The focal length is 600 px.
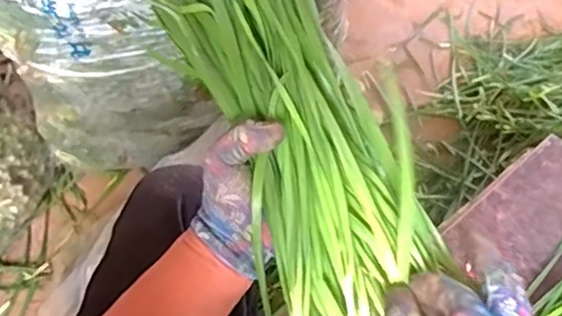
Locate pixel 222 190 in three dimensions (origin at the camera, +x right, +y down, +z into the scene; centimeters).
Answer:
(-4.3, 2.4, 45.7)

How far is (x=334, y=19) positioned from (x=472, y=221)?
377 mm

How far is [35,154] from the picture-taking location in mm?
1049

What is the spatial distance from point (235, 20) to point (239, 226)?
0.17m

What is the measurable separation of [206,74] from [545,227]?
19.21 inches

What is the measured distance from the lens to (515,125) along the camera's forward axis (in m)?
1.09

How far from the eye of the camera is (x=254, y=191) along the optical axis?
0.46 meters

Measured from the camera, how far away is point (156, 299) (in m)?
0.46

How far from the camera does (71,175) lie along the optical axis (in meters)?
1.12

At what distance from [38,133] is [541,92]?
912mm

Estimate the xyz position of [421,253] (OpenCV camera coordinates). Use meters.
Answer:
(0.101, 0.068, 0.428)

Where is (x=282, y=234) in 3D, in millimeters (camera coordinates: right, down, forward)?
(2, 54, 433)

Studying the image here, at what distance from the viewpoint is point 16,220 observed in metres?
1.02

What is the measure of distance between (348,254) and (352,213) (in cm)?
3.1

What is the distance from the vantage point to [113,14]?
2.503 ft

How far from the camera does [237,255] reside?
1.534 ft

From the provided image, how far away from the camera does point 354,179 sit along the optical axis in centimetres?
43.9
